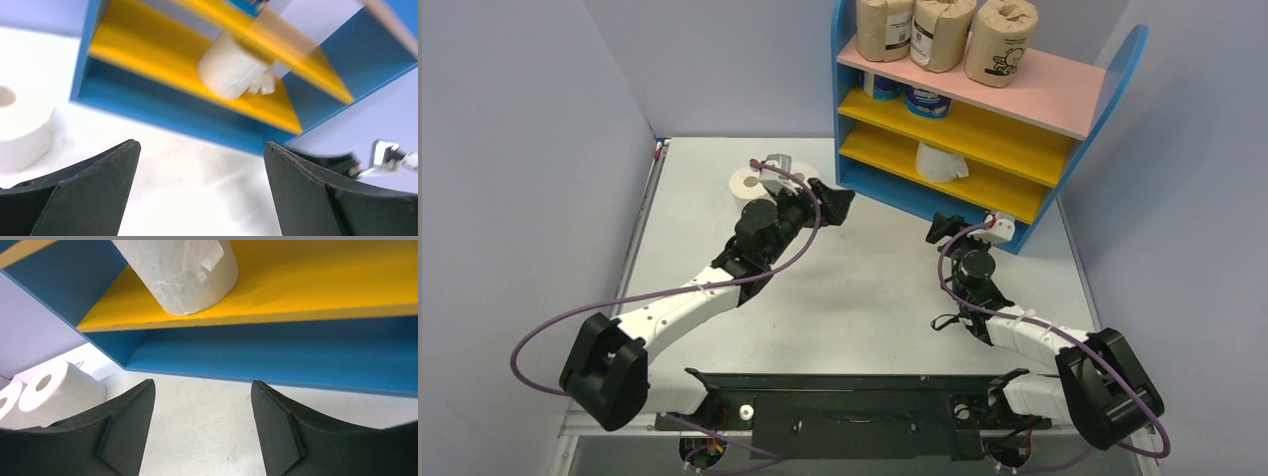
the plain white roll @ 187,274-the spot at pixel 263,348 closer to camera	the plain white roll @ 187,274
line length the spot at pixel 399,305 to the plain white roll @ 187,274	6.8 inches
the spot at pixel 112,451 distance from viewpoint	3.2 inches
real distance the spot at pixel 217,430 to the spot at pixel 381,291	9.6 inches
distant one of the spot at pixel 13,323, the spot at pixel 399,305	the spot at pixel 13,323
greater camera distance (the spot at pixel 217,430, the spot at pixel 284,263)	the spot at pixel 217,430
